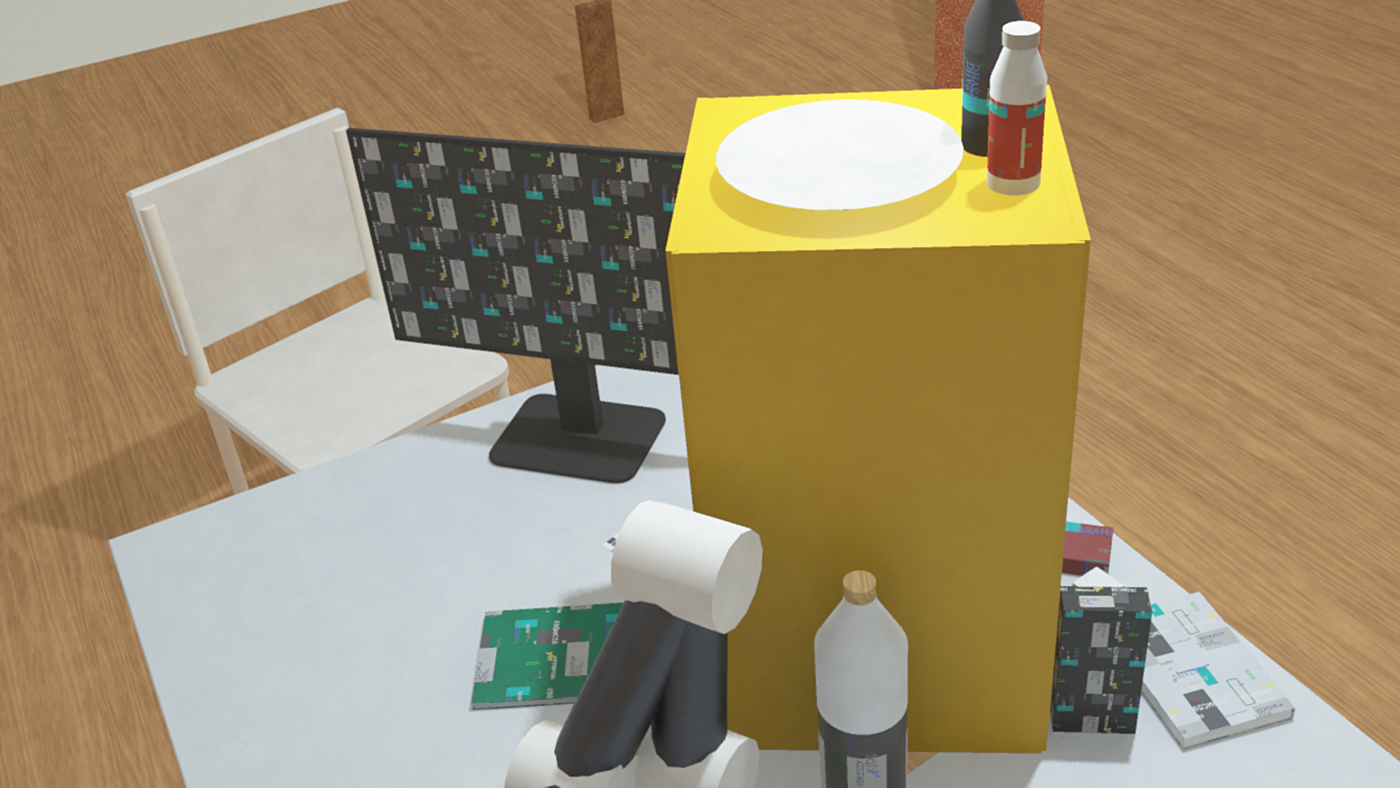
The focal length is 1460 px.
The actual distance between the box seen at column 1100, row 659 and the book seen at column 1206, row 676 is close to 0.17 m.
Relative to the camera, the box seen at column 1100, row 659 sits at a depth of 1.50 m.
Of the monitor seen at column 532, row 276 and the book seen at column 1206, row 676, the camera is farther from the monitor.
